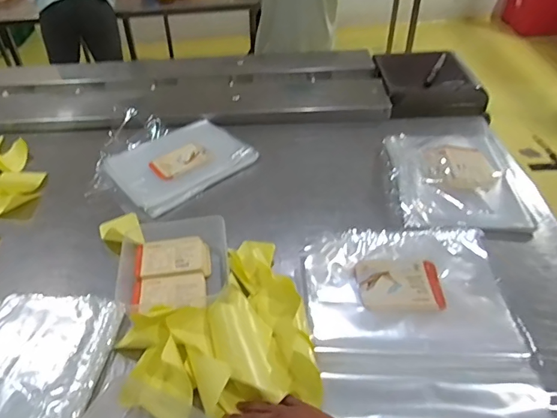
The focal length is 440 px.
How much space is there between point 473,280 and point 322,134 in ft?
1.87

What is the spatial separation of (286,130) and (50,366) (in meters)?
0.79

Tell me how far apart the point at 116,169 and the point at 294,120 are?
494 millimetres

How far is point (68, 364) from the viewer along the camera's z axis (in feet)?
2.17

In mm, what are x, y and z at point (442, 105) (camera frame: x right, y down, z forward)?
(446, -287, 1271)

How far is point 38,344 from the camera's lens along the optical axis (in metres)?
0.68

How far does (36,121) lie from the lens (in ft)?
4.26

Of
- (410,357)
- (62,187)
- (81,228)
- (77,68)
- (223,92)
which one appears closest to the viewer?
(410,357)

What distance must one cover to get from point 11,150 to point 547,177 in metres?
2.31

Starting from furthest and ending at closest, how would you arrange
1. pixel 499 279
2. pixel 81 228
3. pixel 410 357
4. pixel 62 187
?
pixel 62 187
pixel 81 228
pixel 499 279
pixel 410 357

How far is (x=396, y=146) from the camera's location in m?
1.11

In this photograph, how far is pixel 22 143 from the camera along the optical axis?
114.1cm

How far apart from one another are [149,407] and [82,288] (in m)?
0.29

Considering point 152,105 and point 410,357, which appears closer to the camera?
point 410,357

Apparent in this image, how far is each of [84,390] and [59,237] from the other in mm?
395

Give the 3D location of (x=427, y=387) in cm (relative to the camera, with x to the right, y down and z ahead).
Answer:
(21.0, 25.4, 66.4)

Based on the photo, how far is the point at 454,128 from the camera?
115.8 cm

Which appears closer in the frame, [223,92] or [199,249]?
[199,249]

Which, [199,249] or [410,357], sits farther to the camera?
[199,249]

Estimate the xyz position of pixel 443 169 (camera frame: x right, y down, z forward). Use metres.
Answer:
(0.352, -0.086, 0.997)

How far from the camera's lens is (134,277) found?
2.634 ft

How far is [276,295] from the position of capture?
774 mm

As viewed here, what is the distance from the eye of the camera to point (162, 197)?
1.00m
